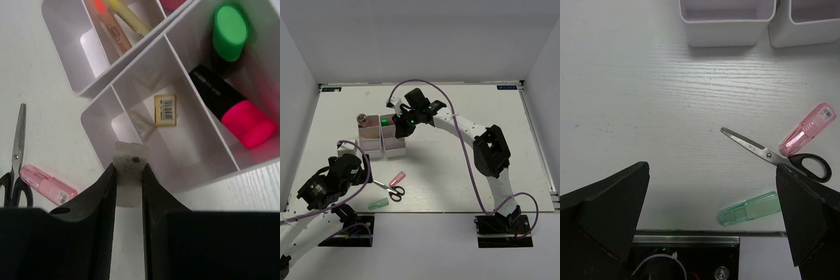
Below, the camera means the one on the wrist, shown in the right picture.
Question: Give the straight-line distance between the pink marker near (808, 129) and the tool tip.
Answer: 19.1 cm in a straight line.

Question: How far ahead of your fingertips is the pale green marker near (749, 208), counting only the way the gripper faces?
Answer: Around 4.0 cm forward.

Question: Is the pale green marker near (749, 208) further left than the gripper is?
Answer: No

